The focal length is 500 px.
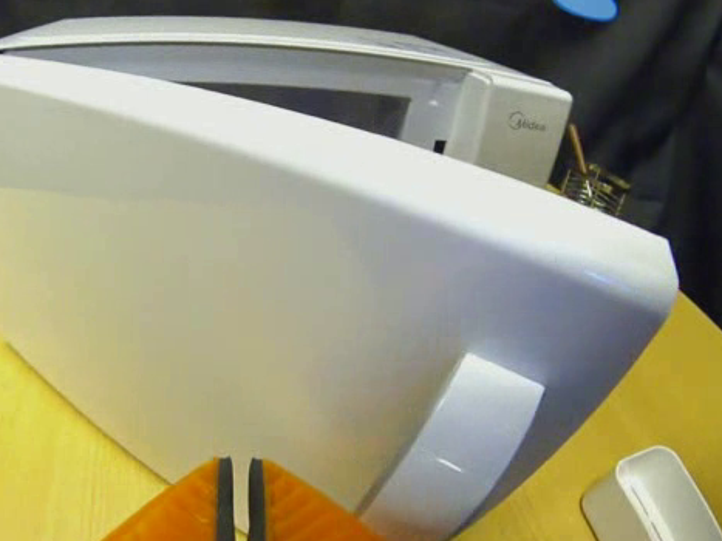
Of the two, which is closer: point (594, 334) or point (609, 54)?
point (594, 334)

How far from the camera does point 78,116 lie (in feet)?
0.439

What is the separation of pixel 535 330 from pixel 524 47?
2.315ft

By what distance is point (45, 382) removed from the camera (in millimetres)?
277

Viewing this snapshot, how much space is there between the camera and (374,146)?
11.4 centimetres

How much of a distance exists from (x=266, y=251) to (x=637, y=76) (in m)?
0.889

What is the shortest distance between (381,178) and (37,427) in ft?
0.919

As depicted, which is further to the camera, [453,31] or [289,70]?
[453,31]

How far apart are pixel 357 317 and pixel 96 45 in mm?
207

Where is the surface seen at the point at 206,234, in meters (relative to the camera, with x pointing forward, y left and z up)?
(0.133, 0.043, 0.012)

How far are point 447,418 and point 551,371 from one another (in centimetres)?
2.7

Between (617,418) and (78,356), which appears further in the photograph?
(617,418)

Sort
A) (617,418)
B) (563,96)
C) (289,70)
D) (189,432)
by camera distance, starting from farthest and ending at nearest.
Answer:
(617,418) → (563,96) → (289,70) → (189,432)

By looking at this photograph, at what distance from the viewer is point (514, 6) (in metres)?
0.605

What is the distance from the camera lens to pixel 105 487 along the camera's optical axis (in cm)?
22.9

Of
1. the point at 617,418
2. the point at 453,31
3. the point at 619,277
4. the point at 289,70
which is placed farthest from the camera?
the point at 453,31

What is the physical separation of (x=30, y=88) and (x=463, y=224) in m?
0.158

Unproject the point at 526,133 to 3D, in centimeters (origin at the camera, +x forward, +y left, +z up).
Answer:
(30.3, -11.3, 9.9)

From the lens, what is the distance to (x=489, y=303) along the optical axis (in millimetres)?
107

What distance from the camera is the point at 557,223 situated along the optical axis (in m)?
0.103

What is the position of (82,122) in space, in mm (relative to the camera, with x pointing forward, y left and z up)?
(134, 87, 55)

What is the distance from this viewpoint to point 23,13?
43.6 cm

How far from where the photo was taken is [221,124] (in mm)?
117
